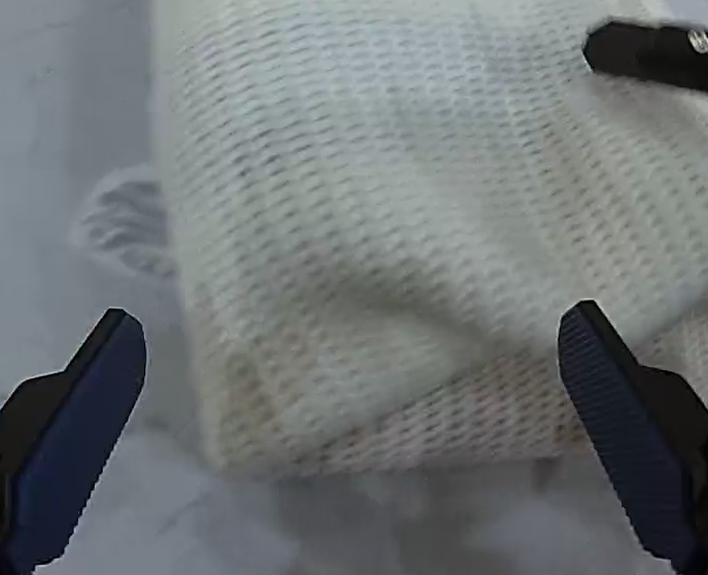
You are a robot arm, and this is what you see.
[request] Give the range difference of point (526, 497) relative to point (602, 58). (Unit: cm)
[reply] In this image, point (526, 497) is behind point (602, 58) by roughly 5.3 cm.
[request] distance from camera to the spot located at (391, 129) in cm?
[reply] The camera's distance to the spot located at (391, 129) comes out to 16.8 cm.
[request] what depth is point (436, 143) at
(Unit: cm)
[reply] From the lens, point (436, 143) is about 17.1 cm away.
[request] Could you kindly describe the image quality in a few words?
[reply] Soft, slightly blurry and muted.
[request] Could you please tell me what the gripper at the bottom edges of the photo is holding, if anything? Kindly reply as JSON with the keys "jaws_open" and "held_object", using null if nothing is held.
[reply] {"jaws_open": true, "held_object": null}
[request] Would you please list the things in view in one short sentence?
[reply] In view are a folded off-white textured cloth, a pale grey patterned surface, two dark gripper fingers and a black object at the upper right.
